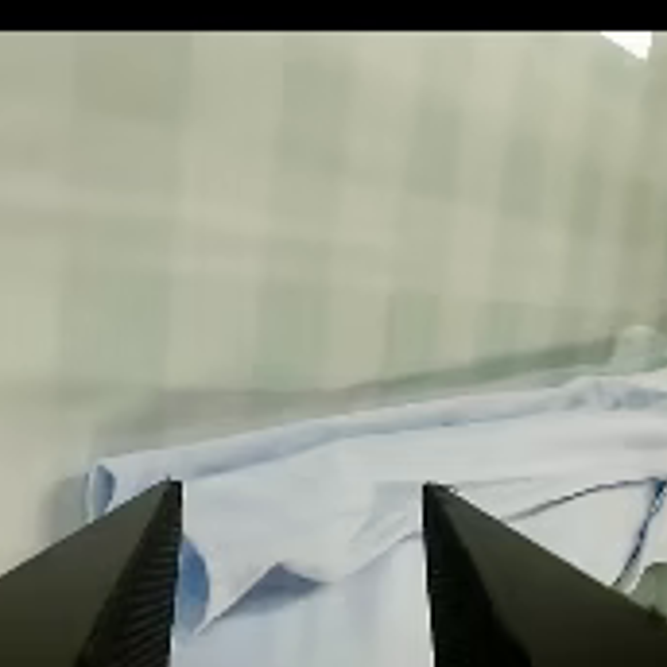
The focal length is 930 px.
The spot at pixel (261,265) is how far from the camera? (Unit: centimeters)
30.2 cm
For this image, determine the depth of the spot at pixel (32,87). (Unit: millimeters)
231 mm
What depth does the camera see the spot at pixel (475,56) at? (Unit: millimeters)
388 mm
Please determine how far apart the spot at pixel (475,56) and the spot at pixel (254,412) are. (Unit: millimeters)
181 mm
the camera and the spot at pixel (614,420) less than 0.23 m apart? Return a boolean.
false
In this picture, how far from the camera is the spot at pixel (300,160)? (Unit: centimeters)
31.0 cm
